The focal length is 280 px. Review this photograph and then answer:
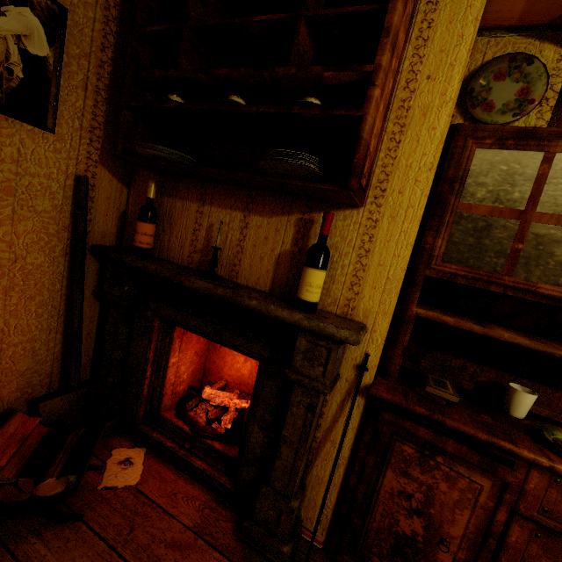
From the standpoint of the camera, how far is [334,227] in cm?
140

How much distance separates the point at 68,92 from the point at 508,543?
292cm

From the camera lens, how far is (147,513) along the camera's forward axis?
57.7 inches

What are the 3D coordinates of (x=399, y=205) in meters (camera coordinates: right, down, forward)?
(0.54, -0.34, 1.28)

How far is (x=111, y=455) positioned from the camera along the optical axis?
1747 mm

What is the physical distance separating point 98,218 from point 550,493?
264 cm

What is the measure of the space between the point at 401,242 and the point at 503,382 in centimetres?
101

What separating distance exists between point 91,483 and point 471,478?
1.89 m

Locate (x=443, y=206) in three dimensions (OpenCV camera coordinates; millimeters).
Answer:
(754, -343, 1301)

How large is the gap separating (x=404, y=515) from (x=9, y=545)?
1725 millimetres

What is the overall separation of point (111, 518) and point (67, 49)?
2384mm

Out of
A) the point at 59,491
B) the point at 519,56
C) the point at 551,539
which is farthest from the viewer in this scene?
the point at 519,56

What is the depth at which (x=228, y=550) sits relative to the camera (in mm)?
1384

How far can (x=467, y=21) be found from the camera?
115 centimetres

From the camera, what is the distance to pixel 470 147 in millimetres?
1246

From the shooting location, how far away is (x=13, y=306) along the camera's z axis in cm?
153

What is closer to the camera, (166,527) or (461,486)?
(461,486)

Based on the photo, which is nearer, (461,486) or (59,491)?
(461,486)

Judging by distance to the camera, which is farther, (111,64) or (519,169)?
(111,64)

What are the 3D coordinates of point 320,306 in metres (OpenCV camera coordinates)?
(0.20, 0.13, 1.44)

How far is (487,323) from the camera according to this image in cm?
146

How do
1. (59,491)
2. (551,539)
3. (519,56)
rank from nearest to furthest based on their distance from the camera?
(551,539)
(59,491)
(519,56)

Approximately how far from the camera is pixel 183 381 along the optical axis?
85.1 inches
